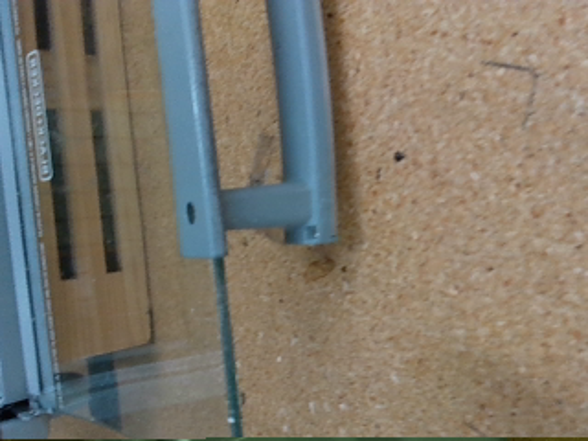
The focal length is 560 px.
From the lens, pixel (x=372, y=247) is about 0.20 metres away.
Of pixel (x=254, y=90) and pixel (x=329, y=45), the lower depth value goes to pixel (x=329, y=45).
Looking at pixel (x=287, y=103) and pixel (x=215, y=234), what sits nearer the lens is pixel (x=215, y=234).
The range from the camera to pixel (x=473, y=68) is 0.16 metres.
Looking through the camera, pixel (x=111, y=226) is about 0.32 metres away.
